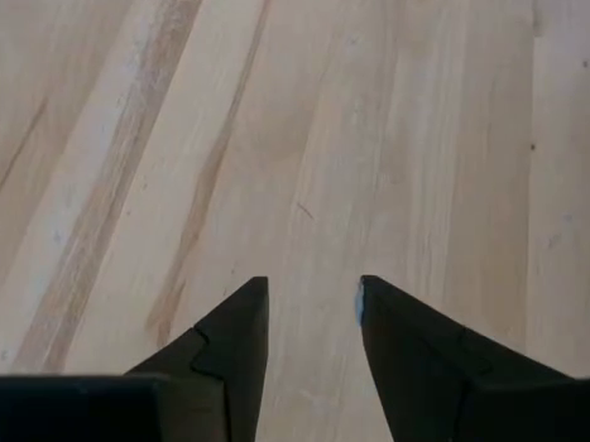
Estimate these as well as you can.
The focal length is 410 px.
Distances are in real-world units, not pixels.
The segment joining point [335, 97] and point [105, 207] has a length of 15.7 cm.
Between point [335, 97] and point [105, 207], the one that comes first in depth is point [105, 207].
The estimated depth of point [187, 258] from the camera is 22.4 cm.
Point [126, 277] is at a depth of 21.7 cm.
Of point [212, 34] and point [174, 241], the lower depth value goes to point [174, 241].
